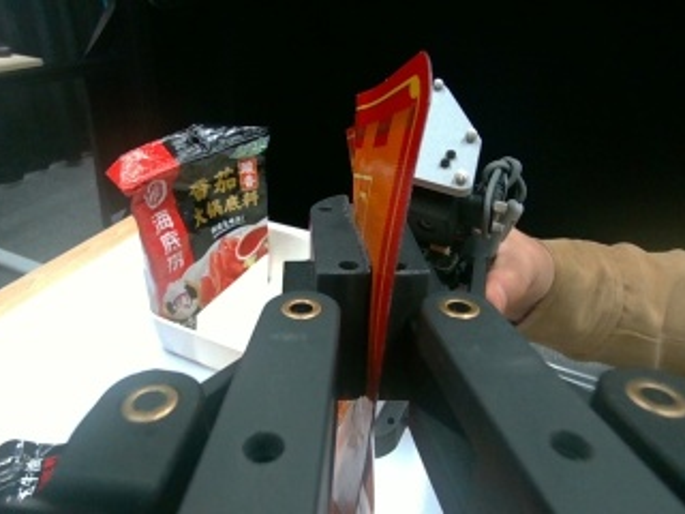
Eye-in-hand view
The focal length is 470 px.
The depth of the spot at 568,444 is 5.2 cm.
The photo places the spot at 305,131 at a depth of 119.4 cm.
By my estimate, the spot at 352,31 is 101.4 cm from the camera.
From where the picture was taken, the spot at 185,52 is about 135.2 cm away.
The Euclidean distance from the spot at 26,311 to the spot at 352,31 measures 84.5 cm.
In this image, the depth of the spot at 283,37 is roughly 113.9 cm.
